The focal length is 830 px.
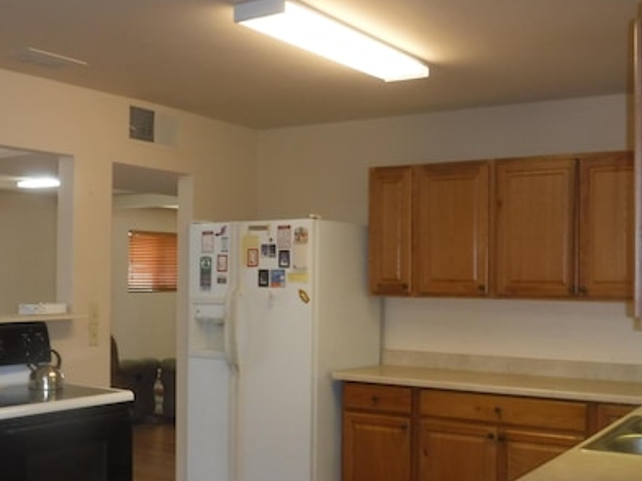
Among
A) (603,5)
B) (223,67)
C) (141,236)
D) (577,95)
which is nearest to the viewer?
(603,5)

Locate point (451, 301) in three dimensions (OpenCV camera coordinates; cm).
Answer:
(78, 37, 511)

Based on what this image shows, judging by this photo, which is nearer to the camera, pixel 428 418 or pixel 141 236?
pixel 428 418

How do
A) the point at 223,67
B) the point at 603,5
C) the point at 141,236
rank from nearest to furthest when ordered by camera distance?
the point at 603,5
the point at 223,67
the point at 141,236

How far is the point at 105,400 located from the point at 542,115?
2942 millimetres

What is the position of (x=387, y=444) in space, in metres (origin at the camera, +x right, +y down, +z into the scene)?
(0.36, 1.13, 4.59)

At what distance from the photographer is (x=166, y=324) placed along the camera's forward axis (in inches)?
364

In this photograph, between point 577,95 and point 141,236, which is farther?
point 141,236

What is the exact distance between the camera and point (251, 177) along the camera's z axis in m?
5.76

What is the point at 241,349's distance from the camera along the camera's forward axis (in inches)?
187

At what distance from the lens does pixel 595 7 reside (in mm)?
3222

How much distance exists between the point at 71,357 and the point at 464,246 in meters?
2.22

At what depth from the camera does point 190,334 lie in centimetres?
502

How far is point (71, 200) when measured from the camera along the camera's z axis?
4295mm

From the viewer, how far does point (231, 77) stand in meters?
4.22

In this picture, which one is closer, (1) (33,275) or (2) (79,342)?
(2) (79,342)

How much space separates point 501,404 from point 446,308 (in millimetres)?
944

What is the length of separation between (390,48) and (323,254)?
4.53 feet

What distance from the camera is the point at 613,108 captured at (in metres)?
4.73

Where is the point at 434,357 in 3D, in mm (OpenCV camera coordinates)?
(691, 716, 5126)

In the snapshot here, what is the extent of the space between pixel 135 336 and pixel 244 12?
635cm

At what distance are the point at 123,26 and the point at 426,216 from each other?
7.07 ft

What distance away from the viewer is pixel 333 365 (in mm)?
4753
